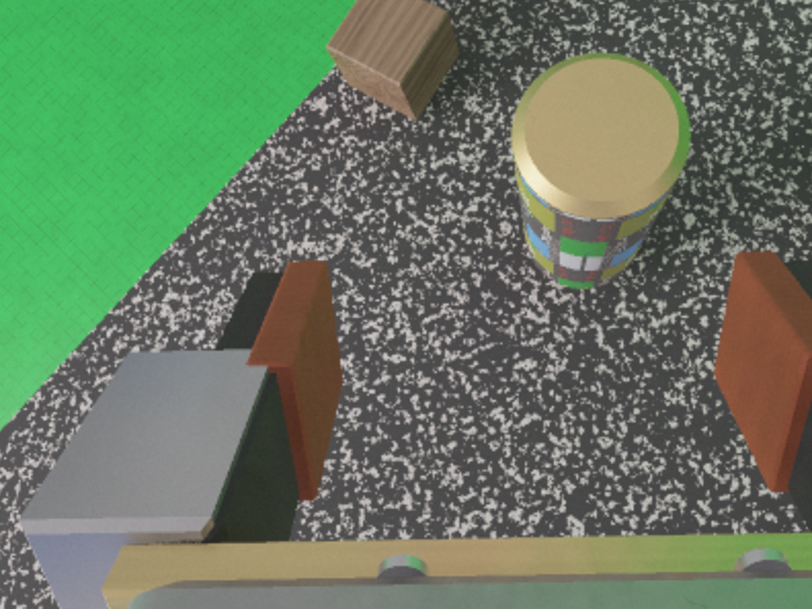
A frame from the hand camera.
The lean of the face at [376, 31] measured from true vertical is 90 degrees.
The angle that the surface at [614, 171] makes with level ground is 0 degrees.
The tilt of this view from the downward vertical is 14 degrees.
